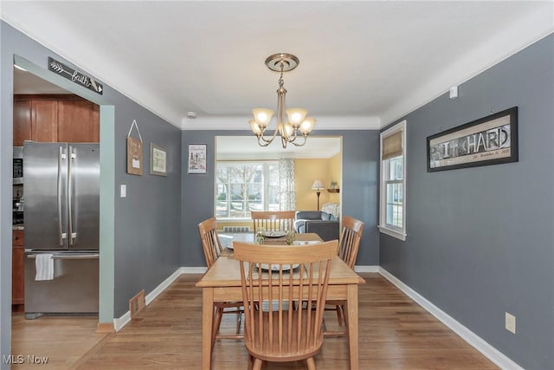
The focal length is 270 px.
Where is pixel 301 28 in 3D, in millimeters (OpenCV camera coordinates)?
(163, -1035, 1810)

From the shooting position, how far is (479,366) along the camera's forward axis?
196 cm

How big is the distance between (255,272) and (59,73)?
6.03ft

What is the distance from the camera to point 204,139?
13.8 ft

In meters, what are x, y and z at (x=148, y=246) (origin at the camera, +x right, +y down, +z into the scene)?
(-1.47, 0.70, 3.13)

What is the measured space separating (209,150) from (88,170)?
181 centimetres

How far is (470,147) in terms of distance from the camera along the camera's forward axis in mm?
2223

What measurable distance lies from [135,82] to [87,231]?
152cm

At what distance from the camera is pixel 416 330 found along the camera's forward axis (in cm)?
245

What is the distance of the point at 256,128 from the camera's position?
2.32 metres

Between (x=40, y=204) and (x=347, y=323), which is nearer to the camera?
(x=347, y=323)

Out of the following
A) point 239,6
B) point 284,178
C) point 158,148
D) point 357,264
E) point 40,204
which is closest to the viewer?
point 239,6

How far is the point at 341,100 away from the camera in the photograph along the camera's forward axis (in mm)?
3340

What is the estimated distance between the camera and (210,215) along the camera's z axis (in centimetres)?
419

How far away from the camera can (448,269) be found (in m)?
2.54

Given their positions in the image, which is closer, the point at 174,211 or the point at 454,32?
the point at 454,32

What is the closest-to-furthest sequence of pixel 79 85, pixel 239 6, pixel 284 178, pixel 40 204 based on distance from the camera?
pixel 239 6 → pixel 79 85 → pixel 40 204 → pixel 284 178

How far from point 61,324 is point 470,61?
14.1 ft

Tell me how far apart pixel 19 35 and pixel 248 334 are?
2.12 metres

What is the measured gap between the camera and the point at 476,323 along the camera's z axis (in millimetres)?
2184

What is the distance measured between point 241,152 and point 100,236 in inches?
219

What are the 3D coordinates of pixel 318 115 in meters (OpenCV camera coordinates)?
(0.61, -1.01, 3.98)

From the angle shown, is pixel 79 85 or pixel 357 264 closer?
pixel 79 85
